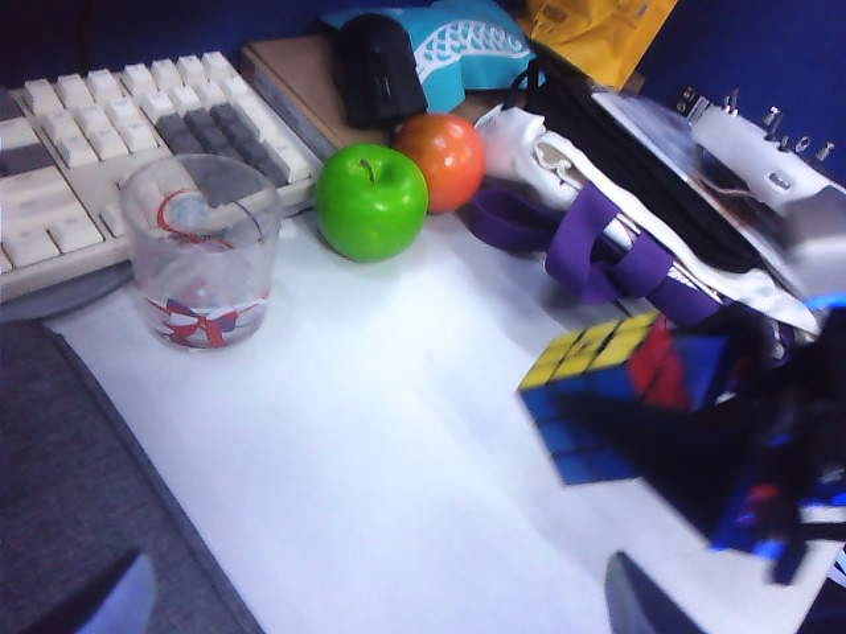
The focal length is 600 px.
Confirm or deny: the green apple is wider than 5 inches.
Nope
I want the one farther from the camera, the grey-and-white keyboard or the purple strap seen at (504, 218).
The purple strap lies farther out.
